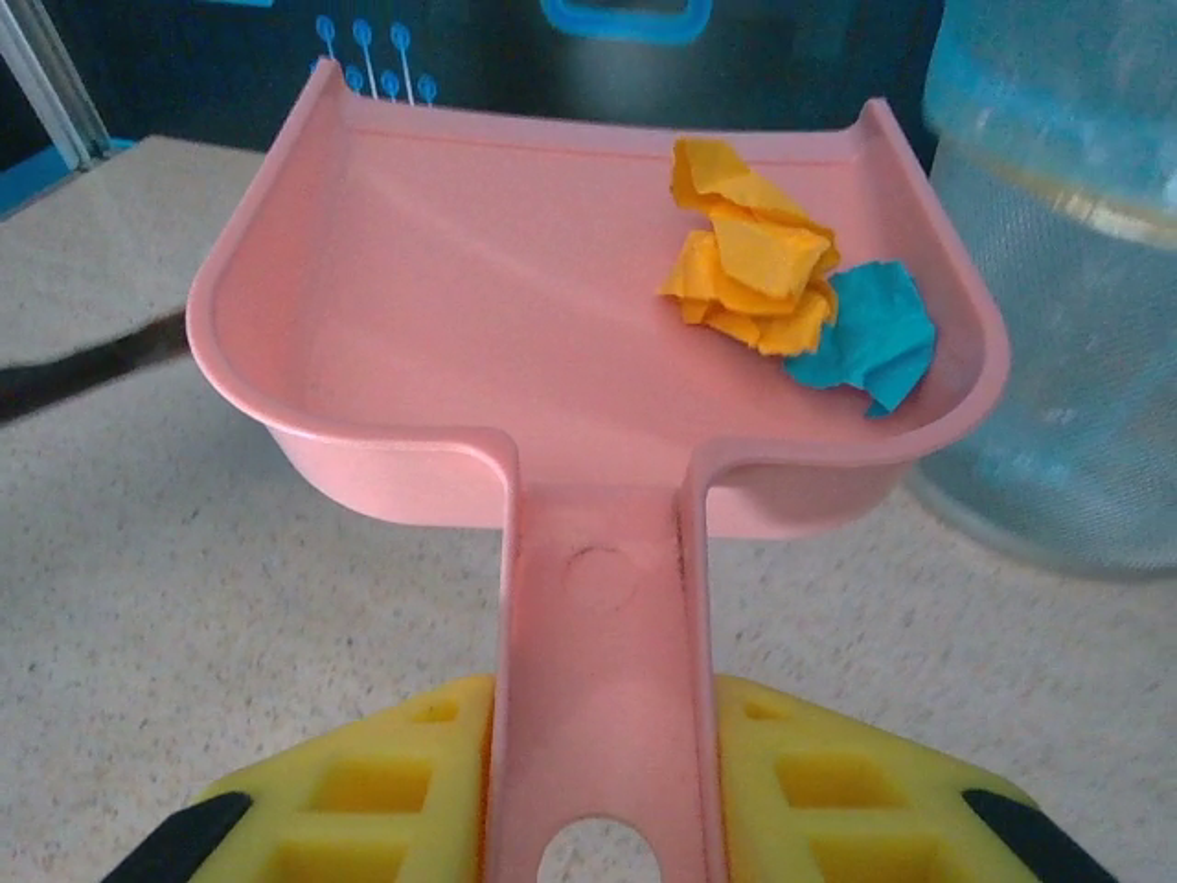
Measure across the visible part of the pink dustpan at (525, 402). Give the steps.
Real size ≈ 10.7 cm
Opposite edges: (224, 232), (765, 538)
Size in pixels = √((765 − 224)² + (538 − 232)²) = 622 px
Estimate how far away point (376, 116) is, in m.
0.181
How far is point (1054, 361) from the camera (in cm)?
31.4
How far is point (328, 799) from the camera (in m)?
0.070
